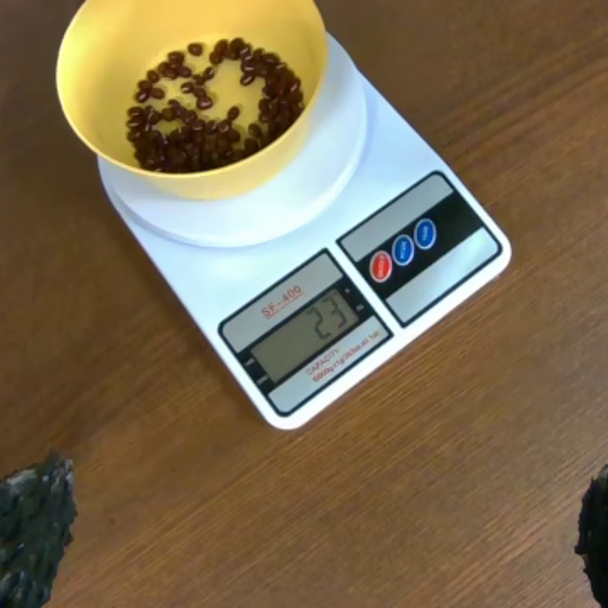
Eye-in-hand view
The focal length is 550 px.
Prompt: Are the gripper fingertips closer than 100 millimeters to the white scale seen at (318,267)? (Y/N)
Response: N

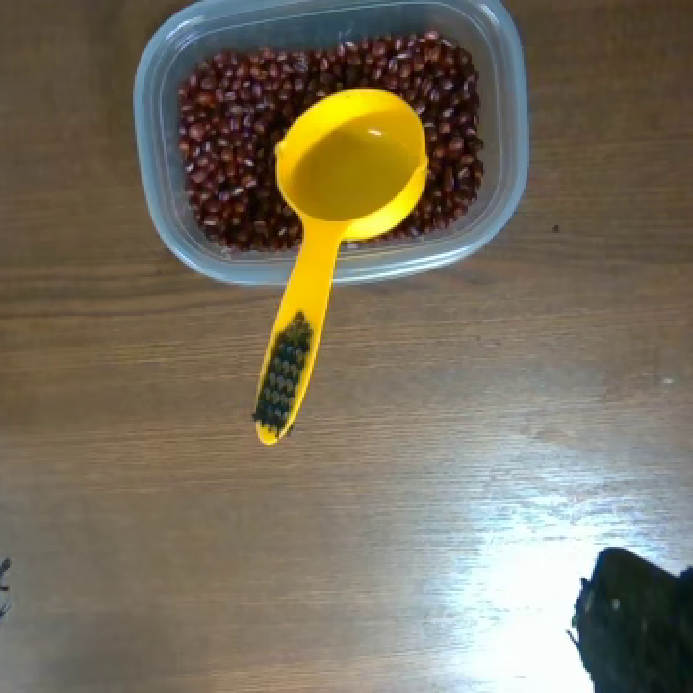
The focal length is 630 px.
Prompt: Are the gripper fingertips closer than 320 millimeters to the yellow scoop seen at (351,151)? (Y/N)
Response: Y

